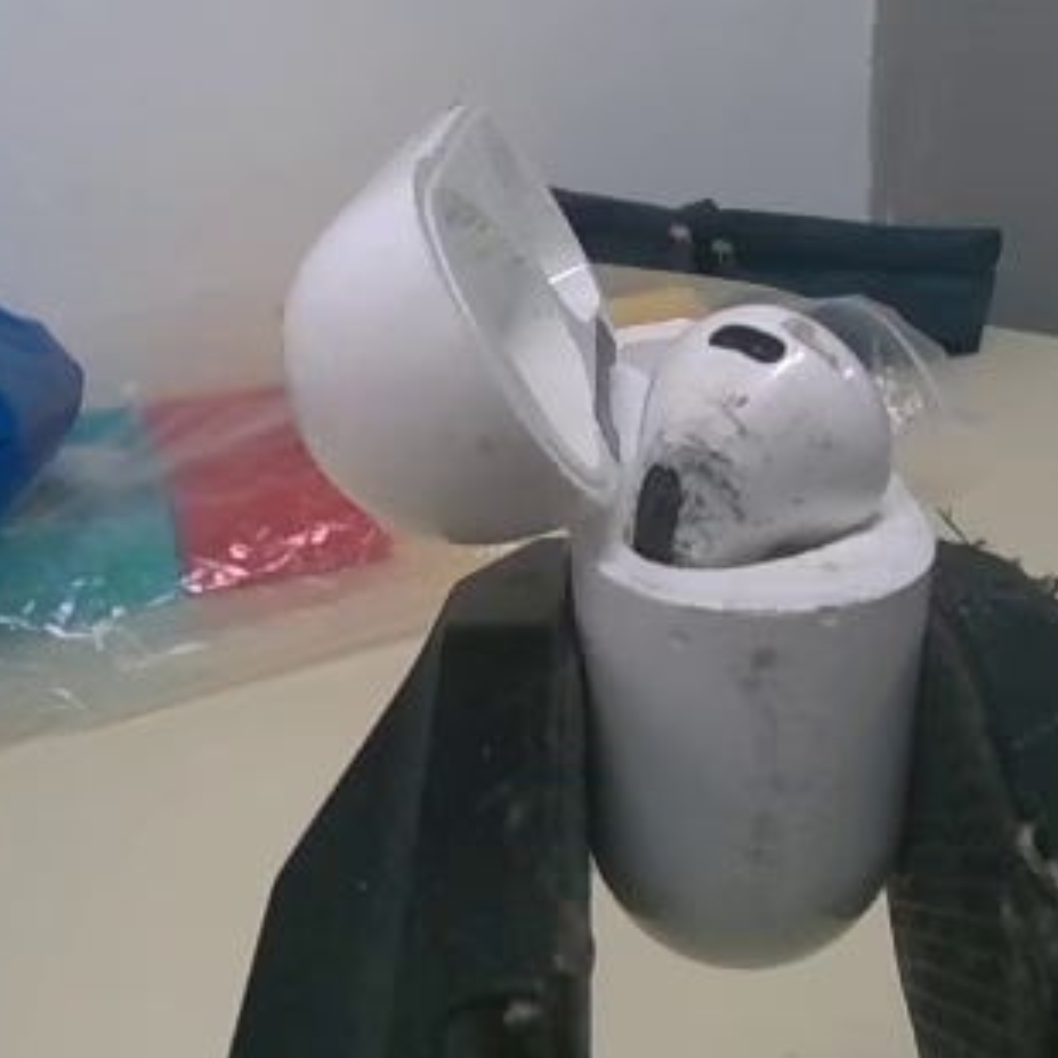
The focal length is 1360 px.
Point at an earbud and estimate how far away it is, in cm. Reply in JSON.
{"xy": [768, 436], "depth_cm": 7.1}
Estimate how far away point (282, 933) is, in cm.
6.2
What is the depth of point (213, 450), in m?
0.498
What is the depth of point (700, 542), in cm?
7.2
